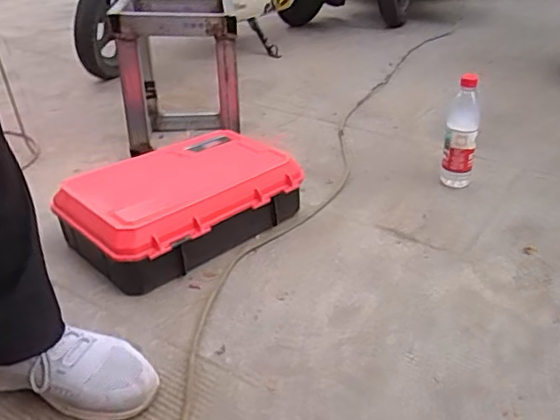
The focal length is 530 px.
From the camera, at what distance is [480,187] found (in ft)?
3.775

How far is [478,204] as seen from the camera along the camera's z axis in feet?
3.475

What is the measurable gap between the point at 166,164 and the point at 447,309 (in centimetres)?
53.9

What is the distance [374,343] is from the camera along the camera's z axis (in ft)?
2.335

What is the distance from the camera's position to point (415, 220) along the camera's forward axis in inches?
38.88

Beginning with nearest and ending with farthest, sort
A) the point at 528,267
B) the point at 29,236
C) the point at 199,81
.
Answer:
the point at 29,236 < the point at 528,267 < the point at 199,81

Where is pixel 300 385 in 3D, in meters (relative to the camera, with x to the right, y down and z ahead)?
(0.026, 0.220, 0.661)

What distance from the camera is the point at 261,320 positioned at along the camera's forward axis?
0.775 meters

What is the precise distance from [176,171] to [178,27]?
0.309m

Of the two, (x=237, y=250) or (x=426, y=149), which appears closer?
(x=237, y=250)

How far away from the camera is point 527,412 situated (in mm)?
600

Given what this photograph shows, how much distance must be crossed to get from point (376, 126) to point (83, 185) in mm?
840

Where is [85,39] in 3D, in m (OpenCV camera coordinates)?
(-0.532, -0.472, 1.550)

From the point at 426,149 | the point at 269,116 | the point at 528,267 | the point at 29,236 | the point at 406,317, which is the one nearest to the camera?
the point at 29,236

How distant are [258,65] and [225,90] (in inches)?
35.25

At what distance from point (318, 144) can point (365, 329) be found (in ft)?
2.208

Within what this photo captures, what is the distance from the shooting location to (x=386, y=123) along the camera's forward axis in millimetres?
1477

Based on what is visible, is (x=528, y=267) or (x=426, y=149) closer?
(x=528, y=267)

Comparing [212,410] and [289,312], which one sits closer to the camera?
[212,410]

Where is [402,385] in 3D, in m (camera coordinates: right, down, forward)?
(0.154, 0.222, 0.648)

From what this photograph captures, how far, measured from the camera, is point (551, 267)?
840 mm

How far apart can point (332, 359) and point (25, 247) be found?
15.23 inches

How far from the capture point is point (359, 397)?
63.5 centimetres
